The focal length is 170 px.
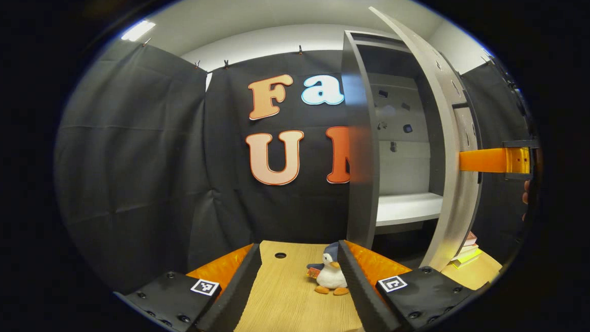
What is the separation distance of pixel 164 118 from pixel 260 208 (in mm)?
801

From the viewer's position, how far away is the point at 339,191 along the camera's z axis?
81.2 cm

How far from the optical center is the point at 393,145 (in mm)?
590

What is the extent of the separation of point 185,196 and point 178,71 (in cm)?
90.9

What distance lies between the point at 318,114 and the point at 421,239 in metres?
0.862

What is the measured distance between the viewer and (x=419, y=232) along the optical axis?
0.513 metres

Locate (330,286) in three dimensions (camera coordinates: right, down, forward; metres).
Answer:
(0.121, 0.465, 0.402)

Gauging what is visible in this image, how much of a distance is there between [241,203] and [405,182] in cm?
89.3

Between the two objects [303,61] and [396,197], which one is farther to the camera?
[303,61]

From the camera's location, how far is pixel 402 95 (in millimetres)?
577

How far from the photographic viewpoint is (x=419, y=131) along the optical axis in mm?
564

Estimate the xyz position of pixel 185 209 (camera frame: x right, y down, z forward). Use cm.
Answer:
(-59.6, 25.8, 70.7)

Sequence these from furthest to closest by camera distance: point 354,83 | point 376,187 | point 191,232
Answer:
1. point 191,232
2. point 354,83
3. point 376,187

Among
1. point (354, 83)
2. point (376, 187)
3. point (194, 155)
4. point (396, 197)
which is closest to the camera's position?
point (376, 187)

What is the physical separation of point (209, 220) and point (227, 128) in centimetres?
64.6

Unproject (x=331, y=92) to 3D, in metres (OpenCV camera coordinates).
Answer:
(0.207, -0.480, 0.838)

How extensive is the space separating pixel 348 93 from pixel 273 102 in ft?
1.571

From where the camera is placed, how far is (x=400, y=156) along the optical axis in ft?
1.914

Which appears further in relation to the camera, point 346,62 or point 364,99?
point 346,62

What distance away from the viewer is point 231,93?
0.915 meters

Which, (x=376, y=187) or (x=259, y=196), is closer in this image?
(x=376, y=187)

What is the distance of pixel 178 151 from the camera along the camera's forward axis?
716 millimetres

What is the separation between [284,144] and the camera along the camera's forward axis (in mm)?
866
